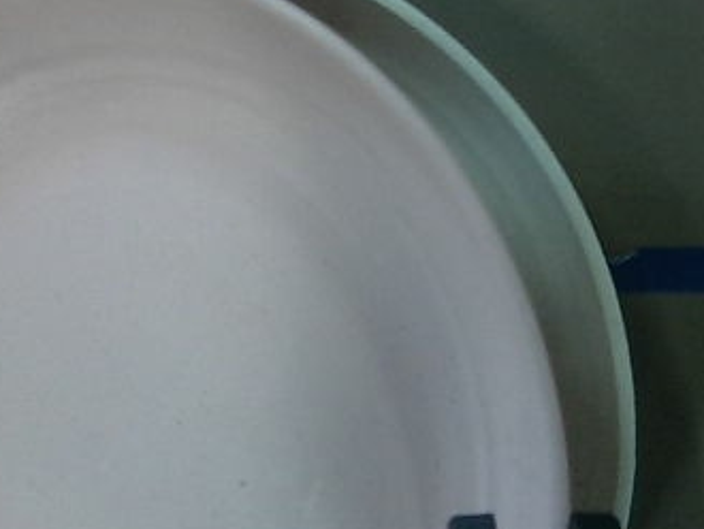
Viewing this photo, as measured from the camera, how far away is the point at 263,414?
20.8cm

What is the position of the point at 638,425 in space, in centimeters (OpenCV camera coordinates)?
(6.2, 3.5, 21.0)

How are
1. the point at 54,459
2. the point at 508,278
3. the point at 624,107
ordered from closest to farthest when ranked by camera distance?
the point at 508,278
the point at 624,107
the point at 54,459

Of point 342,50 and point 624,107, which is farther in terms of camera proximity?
point 624,107

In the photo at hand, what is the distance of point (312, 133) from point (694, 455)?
10.6 centimetres

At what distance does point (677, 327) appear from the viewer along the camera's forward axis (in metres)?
0.21

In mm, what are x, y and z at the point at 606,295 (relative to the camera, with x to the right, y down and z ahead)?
(49, 6, 186)

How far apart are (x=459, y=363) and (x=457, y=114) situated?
0.05 metres

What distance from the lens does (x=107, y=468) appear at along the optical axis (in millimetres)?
221

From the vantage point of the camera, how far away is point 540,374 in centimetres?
16.7

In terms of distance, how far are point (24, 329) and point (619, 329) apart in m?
0.13

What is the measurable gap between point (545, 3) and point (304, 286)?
79 mm

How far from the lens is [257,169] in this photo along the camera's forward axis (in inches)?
7.88

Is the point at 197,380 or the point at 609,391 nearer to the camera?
the point at 609,391

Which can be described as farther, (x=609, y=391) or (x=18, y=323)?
(x=18, y=323)

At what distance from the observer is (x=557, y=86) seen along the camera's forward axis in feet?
0.68

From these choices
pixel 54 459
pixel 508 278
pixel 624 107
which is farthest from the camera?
pixel 54 459

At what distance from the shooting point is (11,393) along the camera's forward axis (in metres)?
0.23

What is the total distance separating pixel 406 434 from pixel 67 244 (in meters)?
0.09

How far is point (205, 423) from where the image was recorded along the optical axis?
21.3cm

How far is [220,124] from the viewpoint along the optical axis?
200mm

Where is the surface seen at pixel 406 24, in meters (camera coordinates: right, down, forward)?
(0.010, -0.045, 0.183)

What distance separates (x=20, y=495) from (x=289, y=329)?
0.07 m
